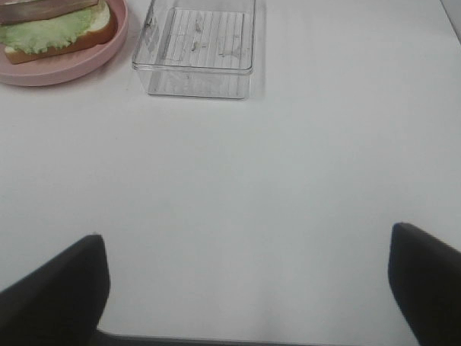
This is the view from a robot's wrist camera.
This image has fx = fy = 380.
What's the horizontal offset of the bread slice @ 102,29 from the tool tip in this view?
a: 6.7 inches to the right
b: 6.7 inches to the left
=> b
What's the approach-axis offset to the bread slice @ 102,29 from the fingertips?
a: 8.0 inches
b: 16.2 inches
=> b
